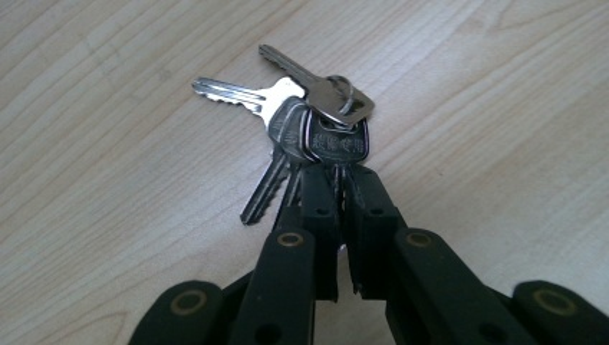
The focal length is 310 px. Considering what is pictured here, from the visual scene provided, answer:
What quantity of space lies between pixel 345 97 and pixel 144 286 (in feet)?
0.344

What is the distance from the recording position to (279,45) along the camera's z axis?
12.7cm

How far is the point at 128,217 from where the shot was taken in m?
0.125

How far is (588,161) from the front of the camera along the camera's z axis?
0.365 ft

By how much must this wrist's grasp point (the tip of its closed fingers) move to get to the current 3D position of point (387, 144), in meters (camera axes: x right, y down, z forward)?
(0.022, -0.018, 0.005)

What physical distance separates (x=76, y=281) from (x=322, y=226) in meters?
0.112

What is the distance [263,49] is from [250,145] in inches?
1.53

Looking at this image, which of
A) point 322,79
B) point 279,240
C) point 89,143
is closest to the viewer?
point 279,240

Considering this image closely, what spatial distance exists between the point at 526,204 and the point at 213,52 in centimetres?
13.4

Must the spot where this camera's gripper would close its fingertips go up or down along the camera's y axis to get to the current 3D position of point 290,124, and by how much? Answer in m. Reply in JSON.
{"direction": "up", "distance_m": 0.023}

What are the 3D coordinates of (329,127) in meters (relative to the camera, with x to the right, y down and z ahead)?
(0.008, -0.014, 0.099)

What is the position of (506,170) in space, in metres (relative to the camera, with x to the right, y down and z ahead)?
(0.074, -0.001, 0.114)

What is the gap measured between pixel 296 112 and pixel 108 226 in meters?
0.091

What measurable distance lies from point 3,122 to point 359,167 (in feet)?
0.505

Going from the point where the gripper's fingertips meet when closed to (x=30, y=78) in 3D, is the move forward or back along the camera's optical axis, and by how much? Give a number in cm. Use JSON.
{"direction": "forward", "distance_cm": 2.2}

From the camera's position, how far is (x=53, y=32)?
0.137 m

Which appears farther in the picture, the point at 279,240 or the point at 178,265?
the point at 178,265

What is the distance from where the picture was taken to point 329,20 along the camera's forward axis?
0.413 ft

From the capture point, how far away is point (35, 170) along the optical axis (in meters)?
0.131

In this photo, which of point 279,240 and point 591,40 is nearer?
point 279,240

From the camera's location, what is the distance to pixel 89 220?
0.415ft

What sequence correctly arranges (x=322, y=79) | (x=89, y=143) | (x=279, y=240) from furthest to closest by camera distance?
(x=89, y=143)
(x=322, y=79)
(x=279, y=240)

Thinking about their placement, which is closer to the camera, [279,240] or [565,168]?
[279,240]

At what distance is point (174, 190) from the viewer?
124 millimetres

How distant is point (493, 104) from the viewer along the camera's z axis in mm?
117

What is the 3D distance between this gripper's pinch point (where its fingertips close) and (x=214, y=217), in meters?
0.047

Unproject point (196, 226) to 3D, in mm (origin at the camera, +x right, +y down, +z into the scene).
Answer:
(-43, 21, 122)
